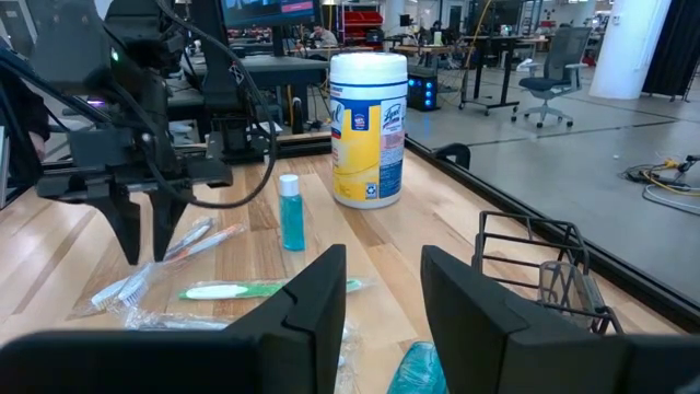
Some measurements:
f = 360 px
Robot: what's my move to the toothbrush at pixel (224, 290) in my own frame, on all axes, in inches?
Left by 5.5 inches / down by 6.3 inches / forward by 8.3 inches.

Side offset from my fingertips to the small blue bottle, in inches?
Left by 3.2 inches.

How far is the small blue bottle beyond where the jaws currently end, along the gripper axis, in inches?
11.4 inches.

